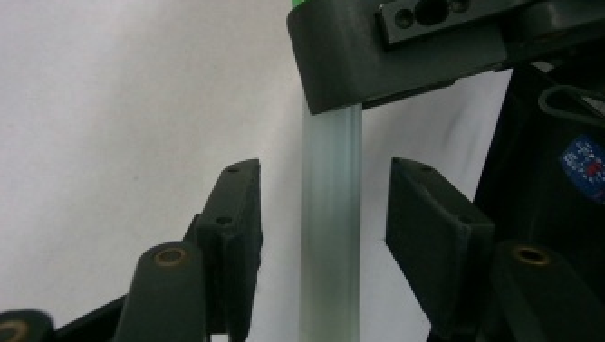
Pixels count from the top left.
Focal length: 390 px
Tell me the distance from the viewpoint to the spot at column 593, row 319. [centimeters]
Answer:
5.6
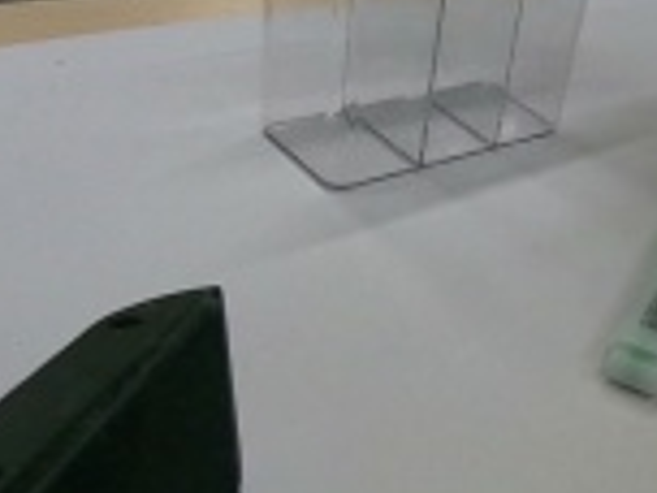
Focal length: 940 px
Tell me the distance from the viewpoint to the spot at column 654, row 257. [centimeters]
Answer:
35.4
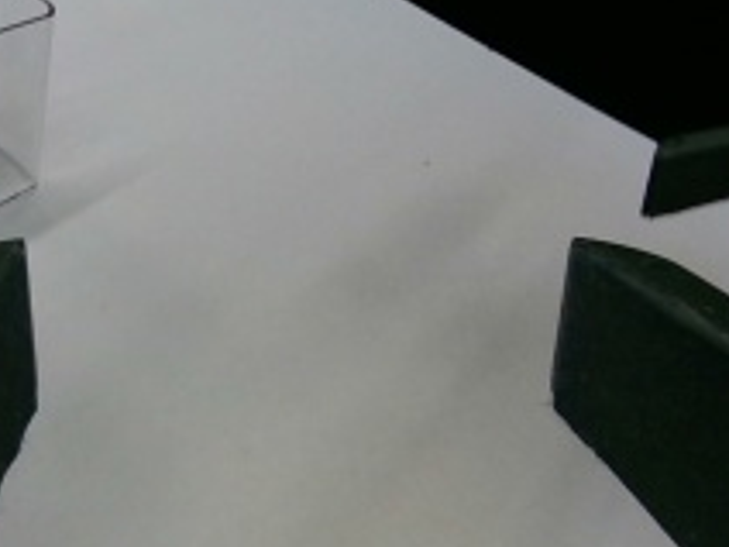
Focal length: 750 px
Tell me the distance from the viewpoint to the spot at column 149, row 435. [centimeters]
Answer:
24.9
